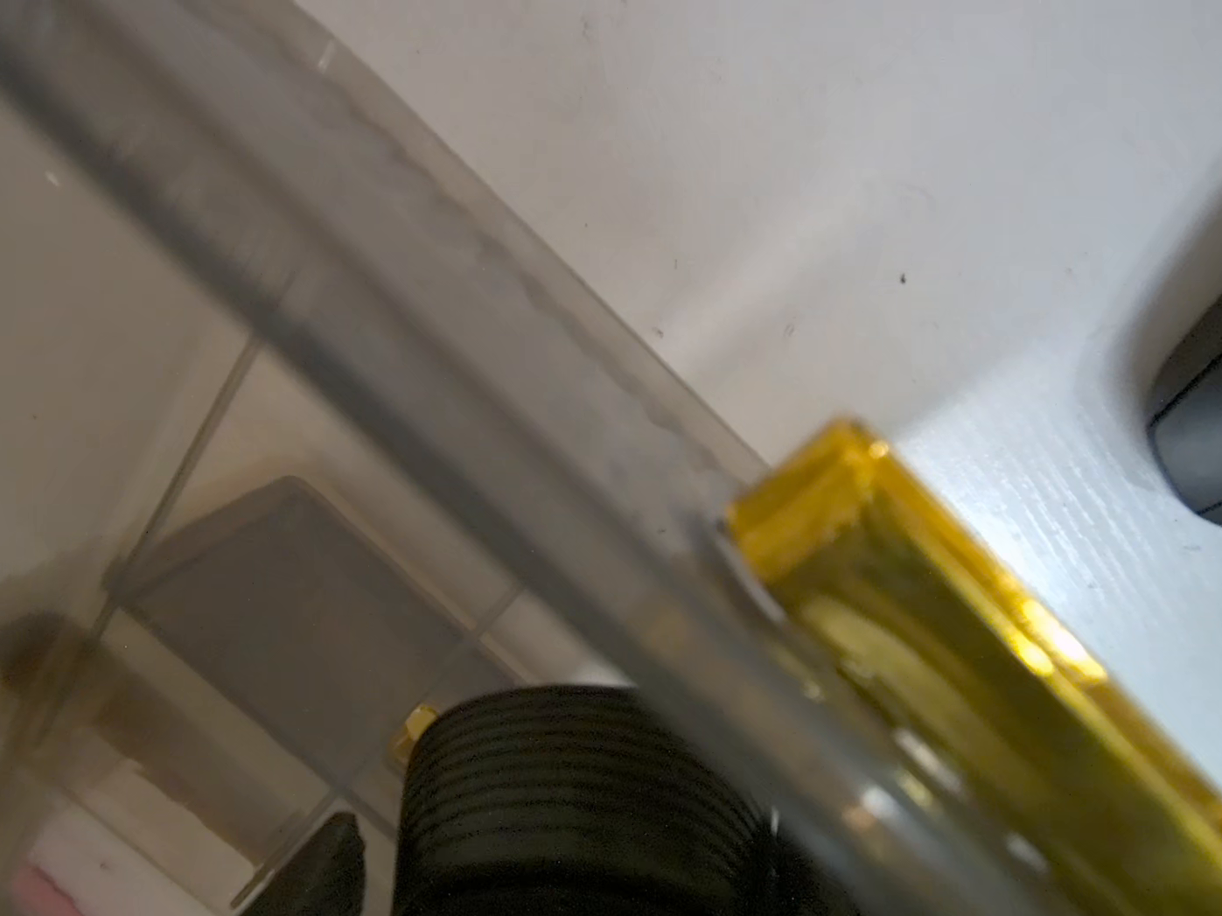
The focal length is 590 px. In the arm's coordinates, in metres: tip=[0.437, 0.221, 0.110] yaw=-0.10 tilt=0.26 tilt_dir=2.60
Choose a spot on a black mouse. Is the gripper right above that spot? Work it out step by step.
Black mouse: pixel (572, 873)
Where the gripper would land: (559, 852)
Error right in the image ≈ 0.006 m
Error up in the image ≈ 0.018 m, ignoring height (the point only appears below the landing spot because of the viewpoint)
Image right, in the arm's axes = (cos(yaw), sin(yaw)) = (cos(-0.10), sin(-0.10)) = (0.995, -0.100)
Image up, in the arm's axes = (-sin(yaw), cos(yaw)) = (0.100, 0.995)
Move = error right × image right + error up × image up = 0.006 × (0.995, -0.100) + 0.018 × (0.100, 0.995) = (0.008, 0.017) m
Goal = tip + move = (0.437, 0.221) + (0.008, 0.017) = (0.445, 0.238) m
Length of the move = √(0.008² + 0.017²) = 0.019 m
Lined up (within 0.02 m)? 0.019 < 0.02, so yes
